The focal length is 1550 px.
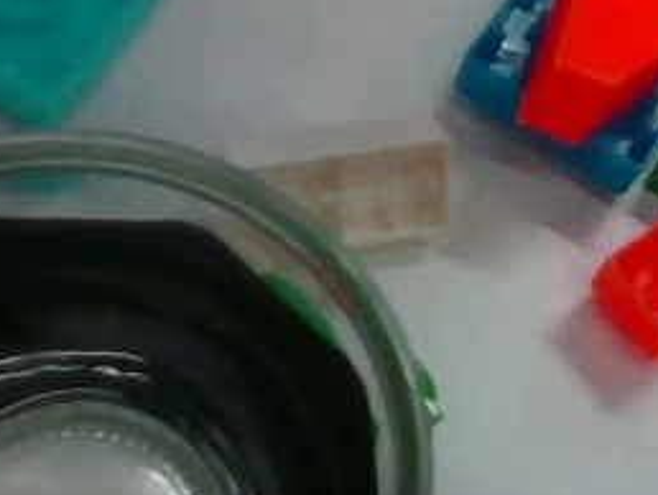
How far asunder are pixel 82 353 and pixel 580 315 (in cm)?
7.4

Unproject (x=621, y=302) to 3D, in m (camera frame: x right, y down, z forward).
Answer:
(0.042, 0.008, 0.223)

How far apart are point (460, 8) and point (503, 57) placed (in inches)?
0.68

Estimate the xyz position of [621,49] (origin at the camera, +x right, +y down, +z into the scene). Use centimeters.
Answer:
(4.1, -2.8, 21.6)

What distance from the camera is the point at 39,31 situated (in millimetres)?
225

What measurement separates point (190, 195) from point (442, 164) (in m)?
0.052

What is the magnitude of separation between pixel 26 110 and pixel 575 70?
76mm

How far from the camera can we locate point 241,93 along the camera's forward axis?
236 millimetres

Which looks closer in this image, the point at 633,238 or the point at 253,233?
the point at 253,233

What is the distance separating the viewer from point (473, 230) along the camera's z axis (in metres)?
0.233

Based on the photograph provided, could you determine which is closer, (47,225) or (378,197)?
(47,225)

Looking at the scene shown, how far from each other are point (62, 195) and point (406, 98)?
73mm

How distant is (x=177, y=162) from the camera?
17.7 centimetres

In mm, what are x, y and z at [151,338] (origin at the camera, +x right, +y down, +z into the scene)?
(-23, 12, 203)

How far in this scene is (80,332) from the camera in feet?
0.665

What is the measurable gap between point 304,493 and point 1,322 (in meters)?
0.043

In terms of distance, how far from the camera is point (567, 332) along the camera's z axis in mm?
228

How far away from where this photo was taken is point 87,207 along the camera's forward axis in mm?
185

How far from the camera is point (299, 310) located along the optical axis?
18.5 cm

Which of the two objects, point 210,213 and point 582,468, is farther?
point 582,468

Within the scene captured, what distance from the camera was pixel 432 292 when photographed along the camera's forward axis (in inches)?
8.97
